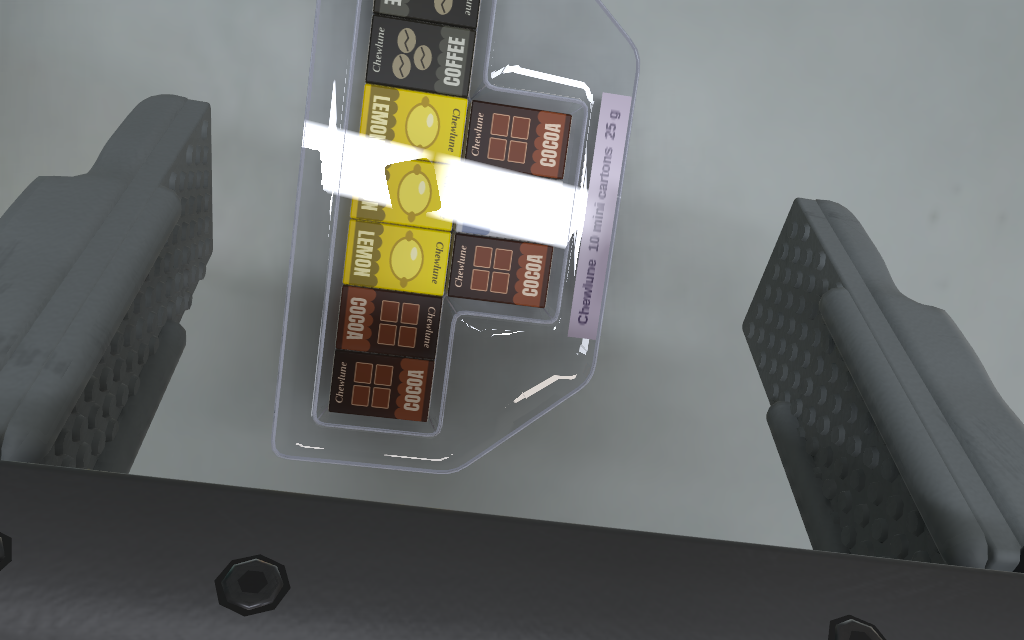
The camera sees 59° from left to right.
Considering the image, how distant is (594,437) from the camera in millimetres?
250

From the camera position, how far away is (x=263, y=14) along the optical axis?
225 mm

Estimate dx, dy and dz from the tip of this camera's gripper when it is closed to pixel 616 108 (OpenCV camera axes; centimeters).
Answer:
(2.8, -3.7, 7.2)

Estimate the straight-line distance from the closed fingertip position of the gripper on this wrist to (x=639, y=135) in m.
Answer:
0.100

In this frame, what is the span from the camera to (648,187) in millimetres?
242

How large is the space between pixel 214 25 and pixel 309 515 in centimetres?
19.1

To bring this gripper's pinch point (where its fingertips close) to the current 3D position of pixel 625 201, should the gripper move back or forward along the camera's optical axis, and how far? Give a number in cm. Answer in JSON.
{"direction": "forward", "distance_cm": 8.9}

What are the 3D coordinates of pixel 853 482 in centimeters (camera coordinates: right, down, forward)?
(4.5, 2.1, 11.8)

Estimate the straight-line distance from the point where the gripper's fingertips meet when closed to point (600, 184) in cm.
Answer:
8.0

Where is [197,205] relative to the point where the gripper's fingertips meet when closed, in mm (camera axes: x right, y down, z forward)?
(-46, -1, -15)

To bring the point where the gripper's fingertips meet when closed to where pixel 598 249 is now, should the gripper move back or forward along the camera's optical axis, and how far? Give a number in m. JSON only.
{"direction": "forward", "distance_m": 0.077}

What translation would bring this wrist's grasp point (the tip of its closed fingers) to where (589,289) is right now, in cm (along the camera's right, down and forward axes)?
(2.2, 0.9, 7.8)

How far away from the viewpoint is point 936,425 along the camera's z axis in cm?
10.6

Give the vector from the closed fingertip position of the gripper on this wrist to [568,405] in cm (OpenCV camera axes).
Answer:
(1.8, 4.0, 9.5)

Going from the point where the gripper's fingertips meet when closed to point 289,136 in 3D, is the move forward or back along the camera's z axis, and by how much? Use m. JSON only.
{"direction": "forward", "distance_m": 0.078}

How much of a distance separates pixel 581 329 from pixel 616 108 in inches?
2.22

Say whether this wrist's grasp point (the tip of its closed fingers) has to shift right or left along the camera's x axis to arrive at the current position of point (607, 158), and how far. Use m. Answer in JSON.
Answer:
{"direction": "right", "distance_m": 0.026}

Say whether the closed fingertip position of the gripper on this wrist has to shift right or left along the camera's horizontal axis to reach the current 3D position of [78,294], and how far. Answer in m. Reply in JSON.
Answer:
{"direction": "left", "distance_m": 0.044}

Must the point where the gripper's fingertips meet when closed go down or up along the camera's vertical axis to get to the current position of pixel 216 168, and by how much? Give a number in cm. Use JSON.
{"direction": "up", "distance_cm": 2.2}
